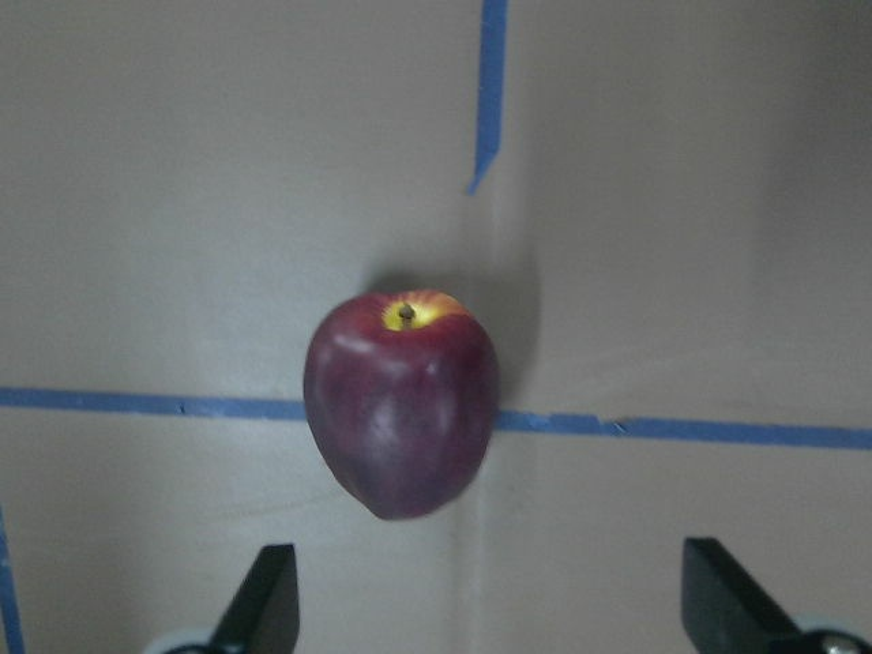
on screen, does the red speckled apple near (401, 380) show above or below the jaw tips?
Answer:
above
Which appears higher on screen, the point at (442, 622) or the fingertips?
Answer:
the fingertips
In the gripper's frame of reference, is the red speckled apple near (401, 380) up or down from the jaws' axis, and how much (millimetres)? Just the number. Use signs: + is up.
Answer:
33
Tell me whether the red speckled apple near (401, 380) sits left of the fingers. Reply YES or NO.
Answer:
YES
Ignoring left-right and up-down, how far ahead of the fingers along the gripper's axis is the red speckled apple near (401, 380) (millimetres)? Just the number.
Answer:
61
